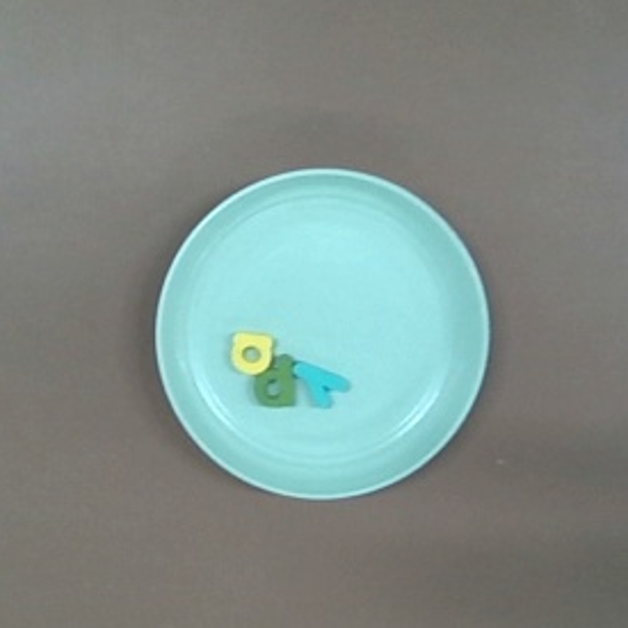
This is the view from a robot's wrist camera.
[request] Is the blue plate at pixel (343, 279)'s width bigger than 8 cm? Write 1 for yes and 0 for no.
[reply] 1
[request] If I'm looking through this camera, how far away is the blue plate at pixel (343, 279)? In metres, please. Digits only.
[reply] 0.541
